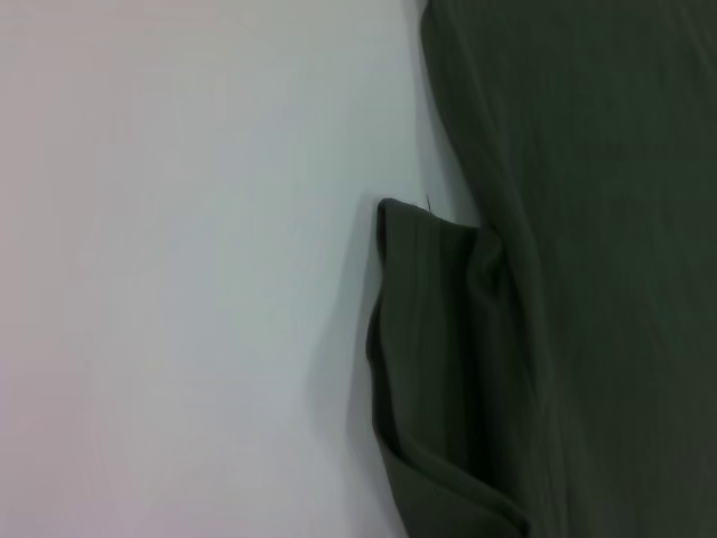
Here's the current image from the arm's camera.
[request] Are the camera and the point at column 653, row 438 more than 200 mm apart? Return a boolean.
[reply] True
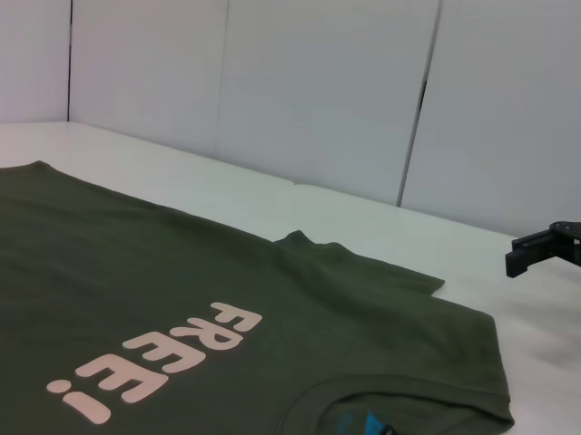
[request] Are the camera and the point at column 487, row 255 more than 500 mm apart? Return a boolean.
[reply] True
